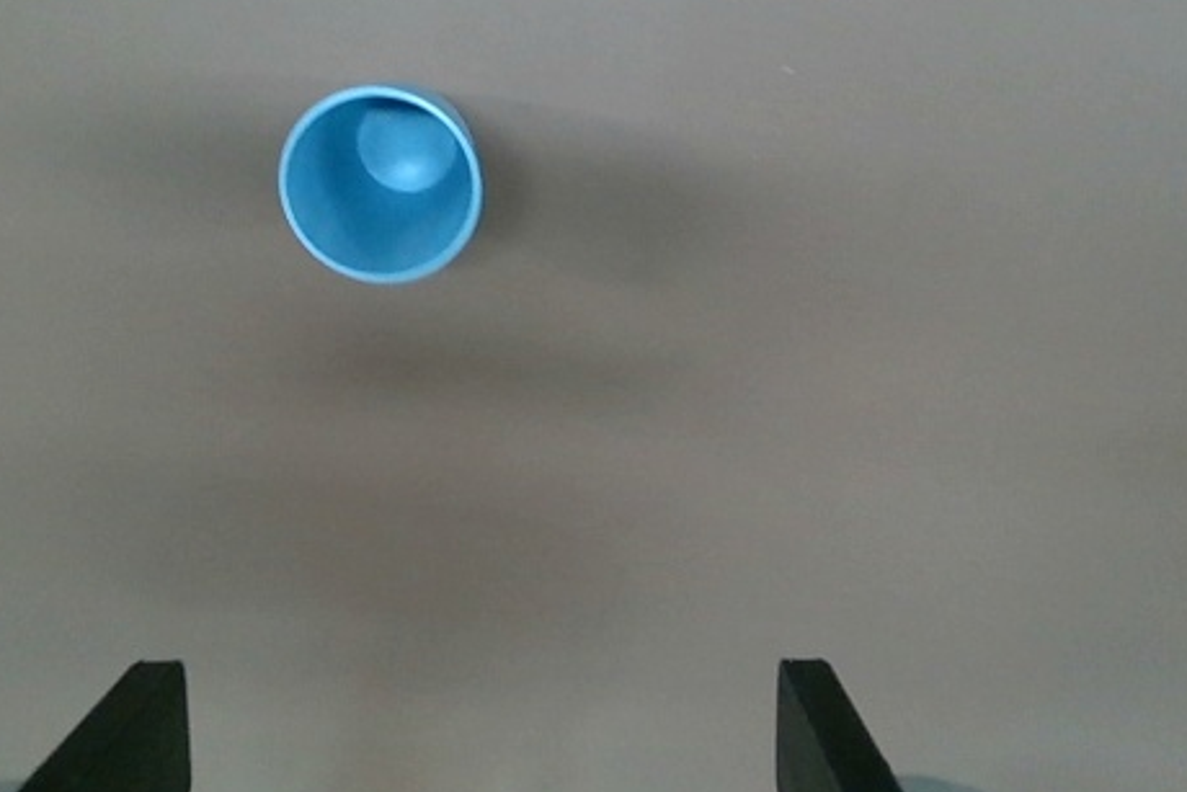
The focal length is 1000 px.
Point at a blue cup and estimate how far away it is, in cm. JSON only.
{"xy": [378, 168], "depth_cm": 49.8}
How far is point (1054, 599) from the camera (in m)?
0.599
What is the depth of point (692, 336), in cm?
53.1
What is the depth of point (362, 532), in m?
0.566
